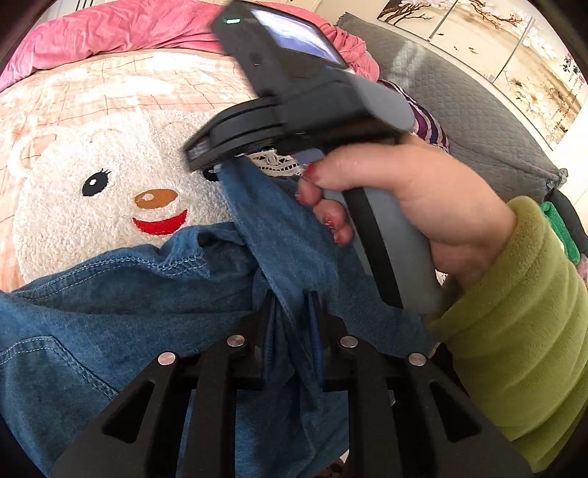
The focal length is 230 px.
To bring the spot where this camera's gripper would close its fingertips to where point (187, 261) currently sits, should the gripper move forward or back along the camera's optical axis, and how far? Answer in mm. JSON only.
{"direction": "back", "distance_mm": 33}

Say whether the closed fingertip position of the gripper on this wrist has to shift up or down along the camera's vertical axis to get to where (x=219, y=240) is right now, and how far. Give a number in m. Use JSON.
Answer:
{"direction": "up", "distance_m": 0.036}

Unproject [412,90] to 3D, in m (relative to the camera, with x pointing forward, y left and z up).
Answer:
(1.062, -0.788, 0.992)

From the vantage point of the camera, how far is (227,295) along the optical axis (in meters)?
0.115

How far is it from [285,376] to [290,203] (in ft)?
0.387

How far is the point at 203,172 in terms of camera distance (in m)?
0.188

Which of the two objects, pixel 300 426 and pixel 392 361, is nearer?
pixel 392 361

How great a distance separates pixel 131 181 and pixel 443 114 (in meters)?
1.506

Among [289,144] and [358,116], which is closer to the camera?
[358,116]

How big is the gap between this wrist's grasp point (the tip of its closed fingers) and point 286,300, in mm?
12

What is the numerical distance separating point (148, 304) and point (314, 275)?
0.099 metres

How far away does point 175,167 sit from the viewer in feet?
0.584

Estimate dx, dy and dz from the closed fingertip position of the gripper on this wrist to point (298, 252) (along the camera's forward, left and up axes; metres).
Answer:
(0.011, -0.004, 0.029)

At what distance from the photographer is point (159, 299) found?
0.098 m

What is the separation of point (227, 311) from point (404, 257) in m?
0.096

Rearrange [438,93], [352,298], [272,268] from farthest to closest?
[438,93] > [352,298] > [272,268]

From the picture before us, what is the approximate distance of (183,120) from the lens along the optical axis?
220mm

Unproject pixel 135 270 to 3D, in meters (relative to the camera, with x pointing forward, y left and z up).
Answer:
(0.093, 0.078, -0.014)

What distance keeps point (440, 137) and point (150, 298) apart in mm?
1344

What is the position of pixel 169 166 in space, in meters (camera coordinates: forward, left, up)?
(0.176, 0.112, 0.070)

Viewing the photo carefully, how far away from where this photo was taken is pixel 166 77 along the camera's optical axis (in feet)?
0.878

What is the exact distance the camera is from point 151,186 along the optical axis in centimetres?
15.7

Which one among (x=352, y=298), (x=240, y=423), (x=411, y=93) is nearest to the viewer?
(x=240, y=423)

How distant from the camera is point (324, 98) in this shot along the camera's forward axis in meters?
0.065

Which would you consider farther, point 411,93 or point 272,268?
point 411,93

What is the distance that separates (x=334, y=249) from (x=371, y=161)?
0.095 meters

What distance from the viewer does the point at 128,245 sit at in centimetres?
12.2
